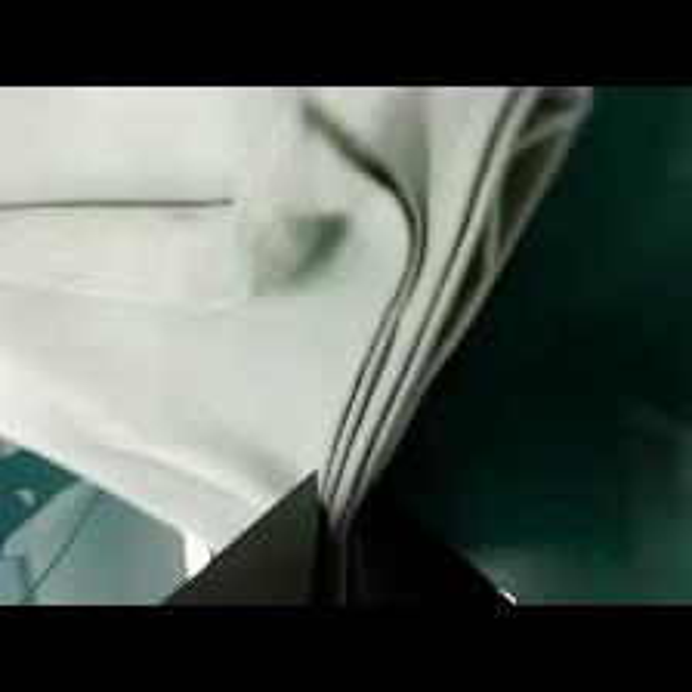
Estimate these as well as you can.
the spot at (x=211, y=579) depth from viewpoint = 111 mm
est. distance the spot at (x=211, y=579) to the spot at (x=242, y=573) = 5 mm
the spot at (x=242, y=573) z distance from camera = 113 mm
